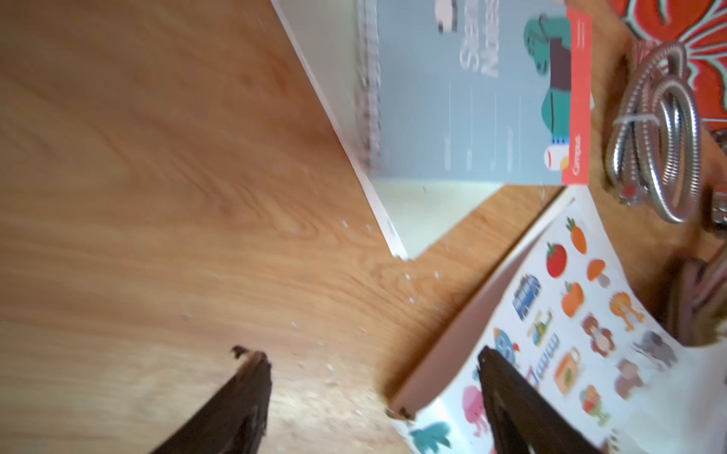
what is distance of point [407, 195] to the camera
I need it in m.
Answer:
The depth is 0.190 metres.
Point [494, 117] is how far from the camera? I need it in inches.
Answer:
Maybe 8.4 inches.
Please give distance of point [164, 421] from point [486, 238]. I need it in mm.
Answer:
Looks like 247 millimetres.
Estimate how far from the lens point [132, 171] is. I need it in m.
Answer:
It's about 0.132 metres away.
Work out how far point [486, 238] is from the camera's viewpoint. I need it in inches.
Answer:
Close to 8.7 inches.
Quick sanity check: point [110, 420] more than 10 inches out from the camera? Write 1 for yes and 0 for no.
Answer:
0
